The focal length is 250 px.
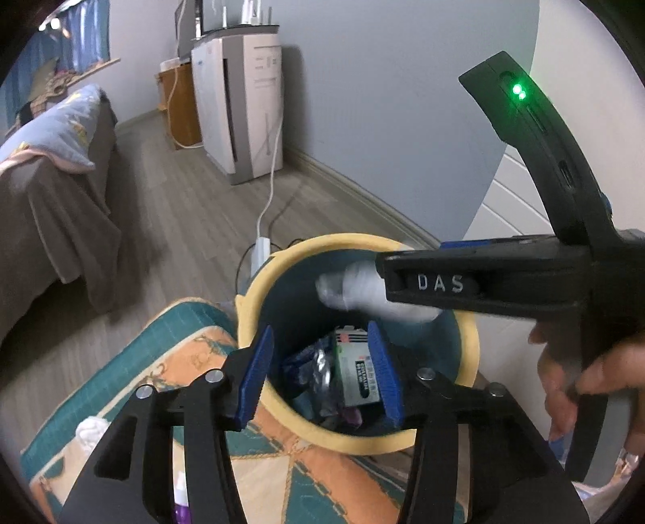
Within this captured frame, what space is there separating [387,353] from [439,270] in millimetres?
39

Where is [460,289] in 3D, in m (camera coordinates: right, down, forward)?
(0.049, 0.008, 0.078)

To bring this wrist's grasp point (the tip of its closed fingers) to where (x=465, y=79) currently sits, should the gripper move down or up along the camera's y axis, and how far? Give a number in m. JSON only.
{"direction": "up", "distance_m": 0.110}

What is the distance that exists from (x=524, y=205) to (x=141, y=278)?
33.93 inches

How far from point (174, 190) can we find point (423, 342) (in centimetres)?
100.8

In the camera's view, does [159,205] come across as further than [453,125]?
Yes

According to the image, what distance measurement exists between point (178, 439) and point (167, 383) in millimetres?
63

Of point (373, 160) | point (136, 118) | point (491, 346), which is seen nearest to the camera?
point (491, 346)

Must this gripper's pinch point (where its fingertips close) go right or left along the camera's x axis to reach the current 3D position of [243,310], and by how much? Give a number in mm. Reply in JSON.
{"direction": "left", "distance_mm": 78}

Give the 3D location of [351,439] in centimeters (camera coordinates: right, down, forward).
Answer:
(2.3, 13.8, 16.3)

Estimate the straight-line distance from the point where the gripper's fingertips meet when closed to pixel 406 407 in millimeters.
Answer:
71

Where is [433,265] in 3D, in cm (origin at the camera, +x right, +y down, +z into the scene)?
(4.2, -0.1, 8.8)

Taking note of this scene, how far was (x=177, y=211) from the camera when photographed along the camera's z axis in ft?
2.497

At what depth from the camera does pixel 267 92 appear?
68.3cm

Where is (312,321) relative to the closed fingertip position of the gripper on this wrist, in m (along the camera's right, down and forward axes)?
(-0.015, 0.053, 0.255)

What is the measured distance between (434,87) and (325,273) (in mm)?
466

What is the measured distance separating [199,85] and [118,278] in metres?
0.769

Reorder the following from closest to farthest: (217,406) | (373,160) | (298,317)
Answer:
(217,406)
(298,317)
(373,160)

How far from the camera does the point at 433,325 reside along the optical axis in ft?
0.986

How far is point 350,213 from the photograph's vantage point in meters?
0.781

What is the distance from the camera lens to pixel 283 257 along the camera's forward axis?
28.6 cm

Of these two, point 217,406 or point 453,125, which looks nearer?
point 217,406

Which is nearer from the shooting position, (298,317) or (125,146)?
(298,317)

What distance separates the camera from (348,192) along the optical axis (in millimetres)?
790

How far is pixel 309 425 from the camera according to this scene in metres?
0.169

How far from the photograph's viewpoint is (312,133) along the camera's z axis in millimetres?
795

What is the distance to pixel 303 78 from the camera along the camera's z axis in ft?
2.196
